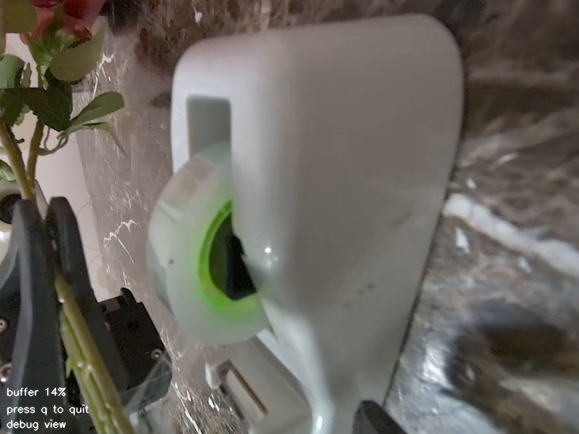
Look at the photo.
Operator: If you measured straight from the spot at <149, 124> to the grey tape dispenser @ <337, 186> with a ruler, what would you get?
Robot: 22.4 cm
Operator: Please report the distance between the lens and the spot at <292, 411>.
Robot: 11.0 cm
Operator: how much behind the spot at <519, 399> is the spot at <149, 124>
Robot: 16.2 cm
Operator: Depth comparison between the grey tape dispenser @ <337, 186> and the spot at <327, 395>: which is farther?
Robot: The spot at <327, 395>
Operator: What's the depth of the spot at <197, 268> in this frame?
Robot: 8.0 cm
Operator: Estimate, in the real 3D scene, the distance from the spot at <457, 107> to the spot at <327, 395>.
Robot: 7.6 cm
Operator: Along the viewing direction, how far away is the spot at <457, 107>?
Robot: 8.6 cm
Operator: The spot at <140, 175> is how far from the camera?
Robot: 29.7 cm
